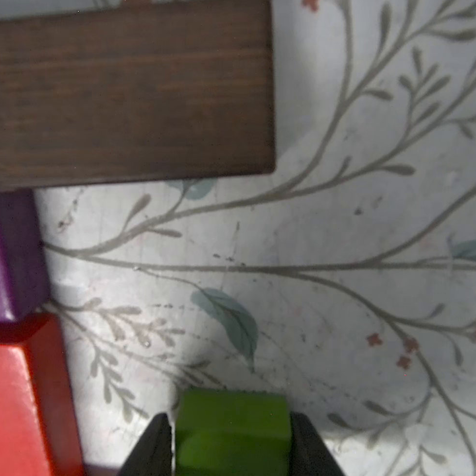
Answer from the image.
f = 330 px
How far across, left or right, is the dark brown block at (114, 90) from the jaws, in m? Left: 0.023 m
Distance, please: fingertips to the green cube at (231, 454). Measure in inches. 0.5 in
